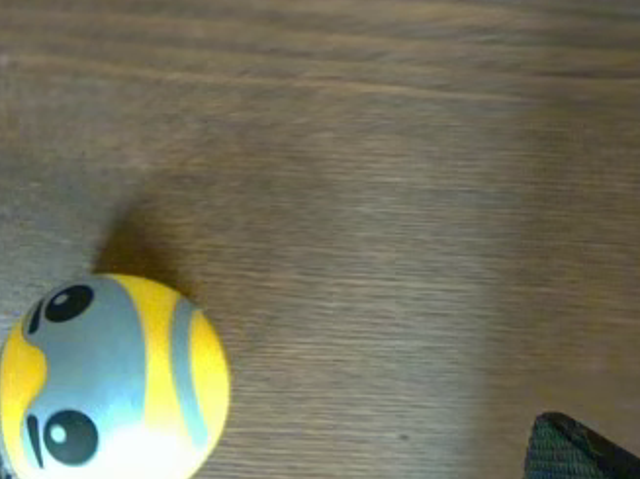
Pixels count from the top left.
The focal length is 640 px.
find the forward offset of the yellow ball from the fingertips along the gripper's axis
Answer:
39 millimetres
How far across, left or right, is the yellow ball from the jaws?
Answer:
left 34 millimetres
